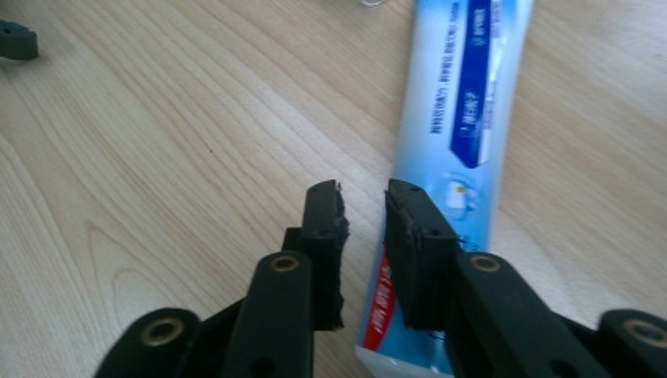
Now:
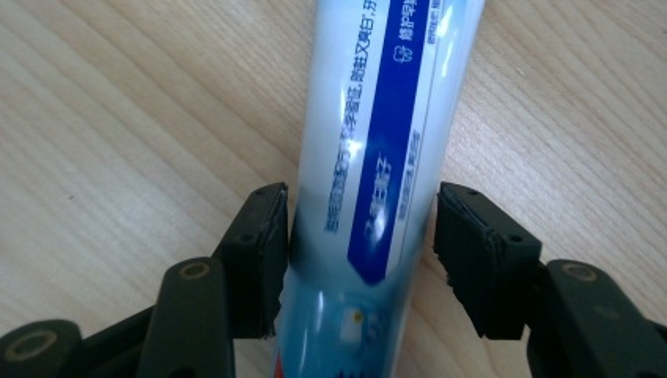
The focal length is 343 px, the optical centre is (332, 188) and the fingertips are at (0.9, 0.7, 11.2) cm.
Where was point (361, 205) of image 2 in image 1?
[457, 117]
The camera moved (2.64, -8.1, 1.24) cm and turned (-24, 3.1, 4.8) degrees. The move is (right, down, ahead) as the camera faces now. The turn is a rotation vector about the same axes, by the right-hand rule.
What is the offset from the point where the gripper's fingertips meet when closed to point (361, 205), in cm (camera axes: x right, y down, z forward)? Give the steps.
Same point in image 1: (457, 117)
Lens distortion: small
With the camera's turn undone = (457, 117) rotated by (24, -3.1, -4.8) degrees = (446, -67)
Disparity in y = -67 − 205 = -272 px
Pixels from centre = -67 − 188 = -255 px
Depth = (focal length × move down − pixels from centre × move ahead) / disparity = (343 × (-8.1) − (-255) × 1.24) / (-272) = (-2778.3 − (-316.2)) / (-272) = -2462.1 / (-272) = 9.1 cm
Right of the camera = (x − centre x) × depth / focal length = (361 − 332) × 9.1 / 343 = 0.8 cm
Down from the camera = (y − centre y) × depth / focal length = (205 − 188) × 9.1 / 343 = 0.5 cm
From the fingertips = (right, down, depth) − fingertips = (0.8, 0.5, 9.1) − (0.9, 0.7, 11.2) = (-0.1, -0.2, -2.1) cm
If I closed now, would that point be between the fingertips? yes
